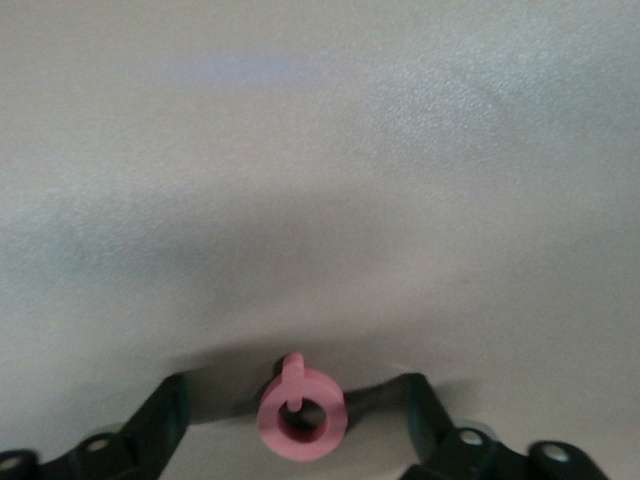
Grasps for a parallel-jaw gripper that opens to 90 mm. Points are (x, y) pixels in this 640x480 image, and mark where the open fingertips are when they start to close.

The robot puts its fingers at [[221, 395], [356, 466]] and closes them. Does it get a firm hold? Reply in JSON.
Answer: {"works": true}

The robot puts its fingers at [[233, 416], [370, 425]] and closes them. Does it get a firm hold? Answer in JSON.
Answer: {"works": true}

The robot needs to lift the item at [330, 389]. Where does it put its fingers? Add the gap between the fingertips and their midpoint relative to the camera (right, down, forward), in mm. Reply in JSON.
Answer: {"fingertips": [[230, 403], [375, 418]], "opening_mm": 55, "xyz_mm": [-7, 64, 145]}

